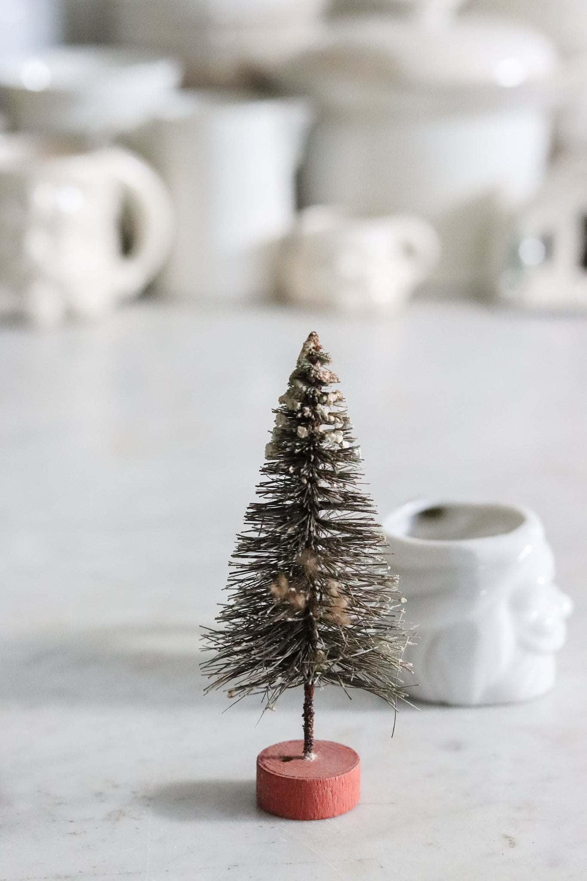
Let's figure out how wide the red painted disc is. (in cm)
To fit around the red painted disc, the fingers should spread 2.5 centimeters.

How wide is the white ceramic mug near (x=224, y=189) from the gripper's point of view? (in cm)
The physical width of the white ceramic mug near (x=224, y=189) comes out to 8.5 centimeters.

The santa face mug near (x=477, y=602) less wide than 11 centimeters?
Yep.

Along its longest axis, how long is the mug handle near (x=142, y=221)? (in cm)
The span of the mug handle near (x=142, y=221) along its longest direction is 6.2 centimeters.

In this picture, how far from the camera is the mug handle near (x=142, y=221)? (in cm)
Measured from the camera, the mug handle near (x=142, y=221) is 88.9 centimeters away.

